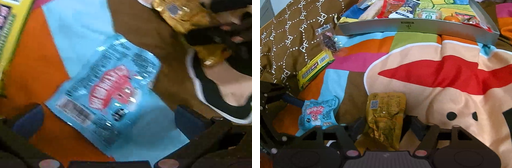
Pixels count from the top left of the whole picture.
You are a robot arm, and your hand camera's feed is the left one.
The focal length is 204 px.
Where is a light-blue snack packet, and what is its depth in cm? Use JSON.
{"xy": [109, 98], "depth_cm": 15.3}
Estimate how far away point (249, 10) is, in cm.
21.8
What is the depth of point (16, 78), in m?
0.151
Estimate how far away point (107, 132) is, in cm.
14.3
